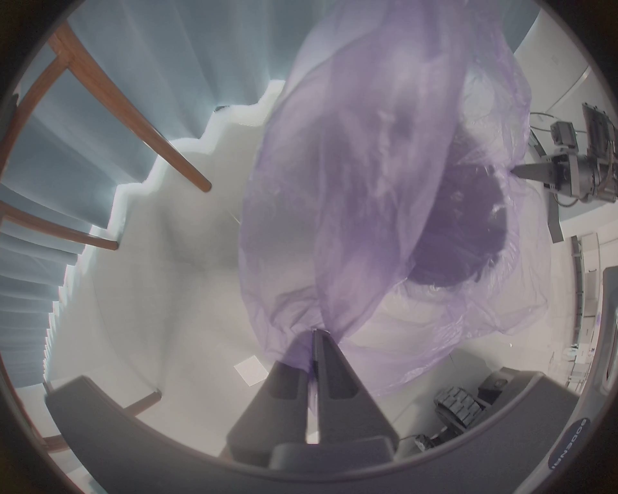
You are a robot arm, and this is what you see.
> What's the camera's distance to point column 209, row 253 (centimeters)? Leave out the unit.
32.5
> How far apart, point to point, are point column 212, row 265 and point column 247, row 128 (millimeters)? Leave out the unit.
378
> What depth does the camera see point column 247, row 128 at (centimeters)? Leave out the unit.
38.7
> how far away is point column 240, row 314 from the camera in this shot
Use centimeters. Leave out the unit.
30.6
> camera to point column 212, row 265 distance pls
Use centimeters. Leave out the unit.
32.1
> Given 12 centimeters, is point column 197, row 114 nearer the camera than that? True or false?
False
